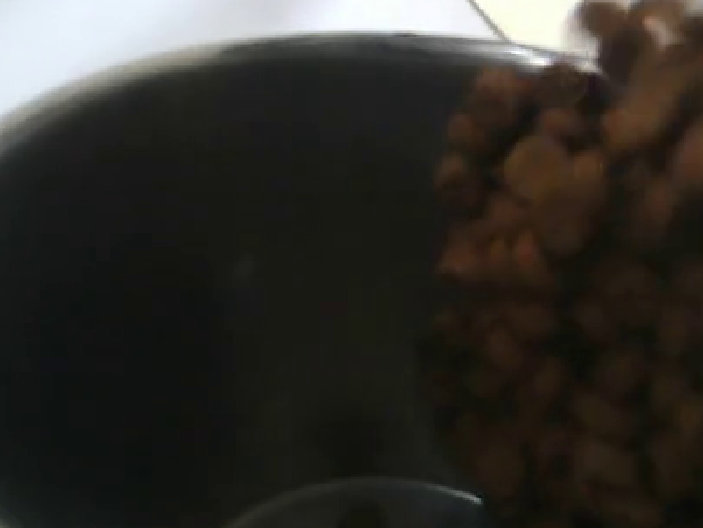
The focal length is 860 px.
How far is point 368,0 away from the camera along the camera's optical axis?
51.8 centimetres

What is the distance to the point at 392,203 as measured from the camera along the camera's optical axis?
4.91 inches

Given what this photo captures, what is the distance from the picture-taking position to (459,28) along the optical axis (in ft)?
1.698

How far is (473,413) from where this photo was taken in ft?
0.324

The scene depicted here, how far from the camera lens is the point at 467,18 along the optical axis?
521 mm

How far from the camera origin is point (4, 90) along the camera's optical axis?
47.4 cm

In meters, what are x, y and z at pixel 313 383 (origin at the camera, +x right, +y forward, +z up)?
(-0.006, 0.135, -0.018)

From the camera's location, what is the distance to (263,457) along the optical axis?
0.136m

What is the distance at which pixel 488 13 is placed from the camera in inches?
20.35

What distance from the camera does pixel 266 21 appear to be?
0.507 meters
